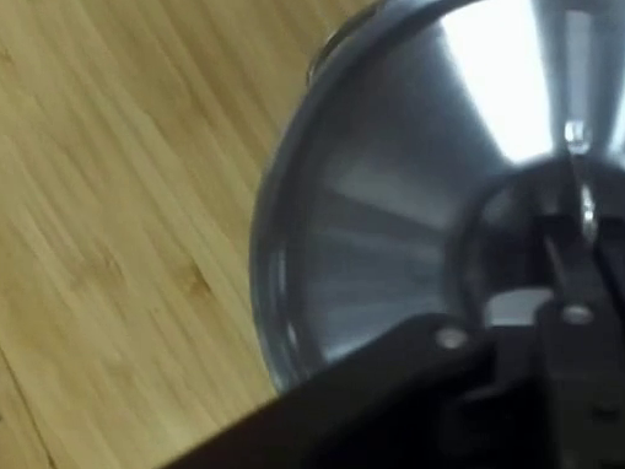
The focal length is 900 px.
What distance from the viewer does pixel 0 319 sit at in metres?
0.34

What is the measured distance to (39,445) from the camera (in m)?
0.35

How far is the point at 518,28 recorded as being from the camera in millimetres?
161

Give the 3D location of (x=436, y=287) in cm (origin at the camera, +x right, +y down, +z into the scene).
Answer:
(2.4, 1.0, 17.1)

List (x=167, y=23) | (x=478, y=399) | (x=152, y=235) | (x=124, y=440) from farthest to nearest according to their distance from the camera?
(x=124, y=440), (x=152, y=235), (x=167, y=23), (x=478, y=399)

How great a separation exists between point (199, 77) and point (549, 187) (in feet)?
0.56

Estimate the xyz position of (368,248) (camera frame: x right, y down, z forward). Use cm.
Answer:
(1.1, 0.3, 17.3)

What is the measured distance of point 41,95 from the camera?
12.56 inches

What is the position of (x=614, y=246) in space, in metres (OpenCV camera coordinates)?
(0.051, 0.002, 0.148)

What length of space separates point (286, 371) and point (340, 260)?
0.94 inches

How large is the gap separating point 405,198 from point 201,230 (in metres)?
0.16

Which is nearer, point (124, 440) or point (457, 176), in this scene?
point (457, 176)

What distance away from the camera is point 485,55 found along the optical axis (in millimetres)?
163

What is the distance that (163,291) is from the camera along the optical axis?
1.088 ft

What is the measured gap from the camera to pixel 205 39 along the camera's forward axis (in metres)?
0.30

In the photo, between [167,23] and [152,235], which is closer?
[167,23]

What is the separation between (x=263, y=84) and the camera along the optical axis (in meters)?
0.31

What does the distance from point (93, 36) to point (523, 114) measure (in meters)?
0.19

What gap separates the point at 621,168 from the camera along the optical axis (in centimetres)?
16.2

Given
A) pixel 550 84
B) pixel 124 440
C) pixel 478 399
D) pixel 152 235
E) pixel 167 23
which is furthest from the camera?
pixel 124 440

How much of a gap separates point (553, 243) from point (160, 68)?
19.2cm

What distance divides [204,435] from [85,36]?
14.9cm

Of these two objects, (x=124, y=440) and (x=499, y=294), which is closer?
(x=499, y=294)
